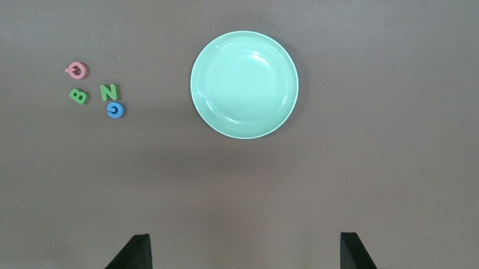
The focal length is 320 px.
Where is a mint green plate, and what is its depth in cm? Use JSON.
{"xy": [244, 84], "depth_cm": 60.8}
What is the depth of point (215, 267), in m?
0.694
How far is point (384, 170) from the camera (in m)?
0.633
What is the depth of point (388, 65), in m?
0.592
